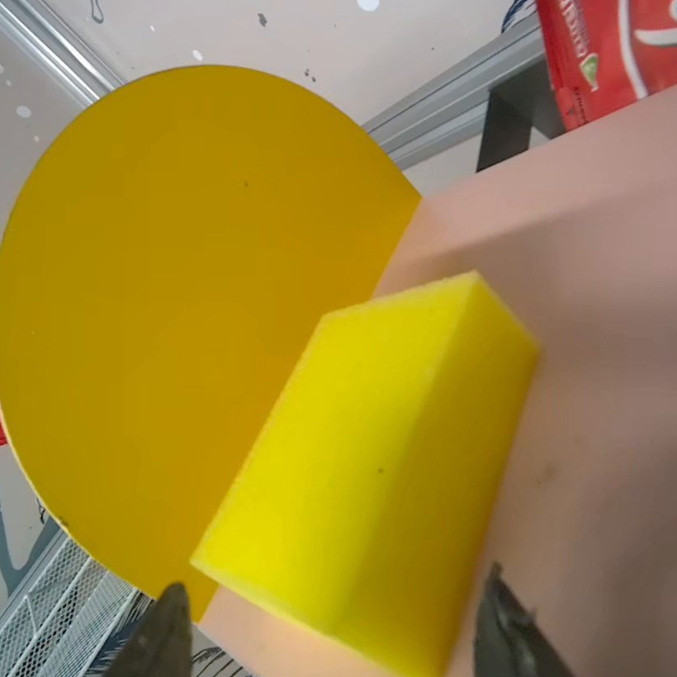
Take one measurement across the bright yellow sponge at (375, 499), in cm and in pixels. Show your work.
Physical size ≈ 8.3 cm
Opposite edges: (312, 627), (484, 282)
Size in pixels = √((484 − 312)² + (627 − 282)²) = 385 px
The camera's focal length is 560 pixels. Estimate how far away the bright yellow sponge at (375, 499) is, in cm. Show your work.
Depth = focal length × physical size ÷ size in pixels = 560 × 8.3 ÷ 385 = 12.1 cm
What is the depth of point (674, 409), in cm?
11.6
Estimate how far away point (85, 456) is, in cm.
17.9
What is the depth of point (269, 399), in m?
0.22
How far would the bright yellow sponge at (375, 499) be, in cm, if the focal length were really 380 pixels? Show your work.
Depth = focal length × physical size ÷ size in pixels = 380 × 8.3 ÷ 385 = 8.2 cm
